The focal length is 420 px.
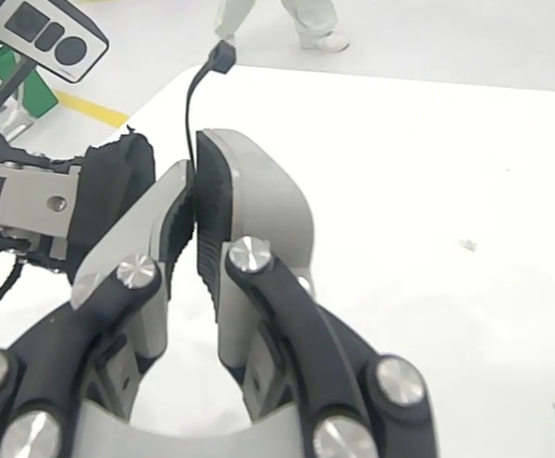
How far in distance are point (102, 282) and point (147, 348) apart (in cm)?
1.8

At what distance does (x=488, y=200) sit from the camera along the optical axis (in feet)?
1.183

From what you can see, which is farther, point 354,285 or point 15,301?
point 15,301

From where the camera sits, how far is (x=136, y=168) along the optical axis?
14.7cm

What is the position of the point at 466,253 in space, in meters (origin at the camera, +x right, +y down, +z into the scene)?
(0.131, 0.013, 0.340)

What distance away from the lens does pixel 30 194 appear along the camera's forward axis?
13.6 centimetres

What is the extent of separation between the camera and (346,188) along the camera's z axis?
40.8 centimetres

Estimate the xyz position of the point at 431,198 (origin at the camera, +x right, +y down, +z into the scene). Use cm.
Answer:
(12.2, -3.0, 37.5)

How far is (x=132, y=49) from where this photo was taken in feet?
8.650

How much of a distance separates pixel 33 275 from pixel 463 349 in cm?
43.3

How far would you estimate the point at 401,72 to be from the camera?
1579 millimetres

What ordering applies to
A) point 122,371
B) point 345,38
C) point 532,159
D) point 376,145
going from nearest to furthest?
point 122,371 → point 532,159 → point 376,145 → point 345,38

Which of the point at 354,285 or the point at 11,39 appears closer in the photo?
the point at 11,39

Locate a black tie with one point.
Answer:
[223, 57]

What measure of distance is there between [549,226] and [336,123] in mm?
211

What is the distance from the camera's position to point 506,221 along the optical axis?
34.7cm

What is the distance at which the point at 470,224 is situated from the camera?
0.353 meters

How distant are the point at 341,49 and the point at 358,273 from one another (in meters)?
1.687
